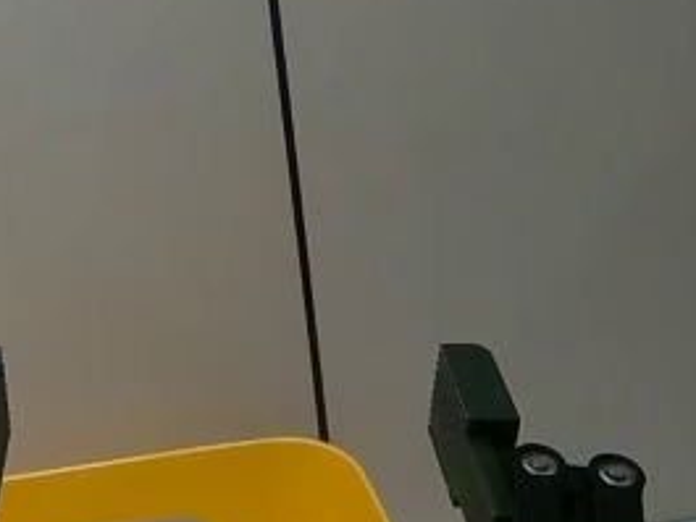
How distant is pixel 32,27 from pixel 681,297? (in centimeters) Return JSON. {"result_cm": 31.3}
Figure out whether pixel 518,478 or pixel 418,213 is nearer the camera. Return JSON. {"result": "pixel 518,478"}
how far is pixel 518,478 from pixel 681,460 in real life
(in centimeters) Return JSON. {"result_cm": 41.3}
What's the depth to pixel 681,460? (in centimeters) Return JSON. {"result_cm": 54.0}
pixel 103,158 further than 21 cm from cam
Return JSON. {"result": true}
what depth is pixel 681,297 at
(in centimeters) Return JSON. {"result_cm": 50.3}
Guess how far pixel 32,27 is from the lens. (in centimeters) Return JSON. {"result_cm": 39.0}
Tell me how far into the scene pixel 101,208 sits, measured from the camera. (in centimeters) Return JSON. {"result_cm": 42.7}
